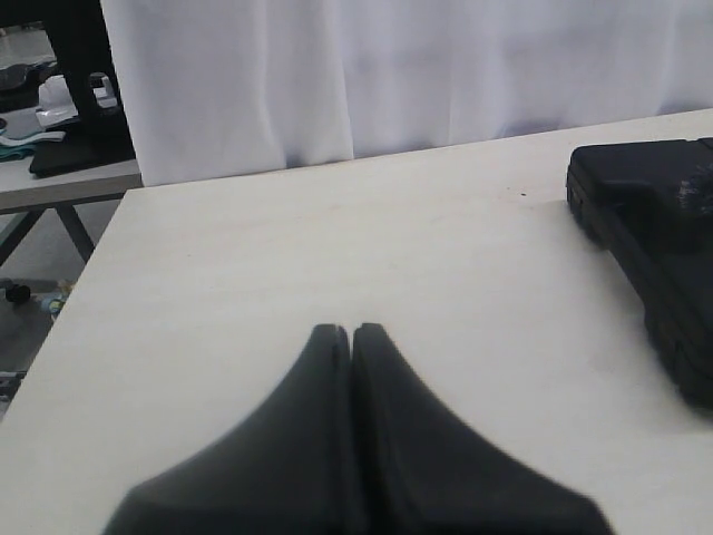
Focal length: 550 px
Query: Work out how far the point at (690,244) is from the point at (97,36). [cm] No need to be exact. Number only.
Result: 73
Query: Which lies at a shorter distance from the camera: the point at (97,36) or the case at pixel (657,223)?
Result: case at pixel (657,223)
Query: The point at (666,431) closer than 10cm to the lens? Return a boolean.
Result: False
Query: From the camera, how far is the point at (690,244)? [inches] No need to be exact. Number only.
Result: 15
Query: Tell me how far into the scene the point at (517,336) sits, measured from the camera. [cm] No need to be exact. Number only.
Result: 39
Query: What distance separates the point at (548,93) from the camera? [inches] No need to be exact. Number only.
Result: 27
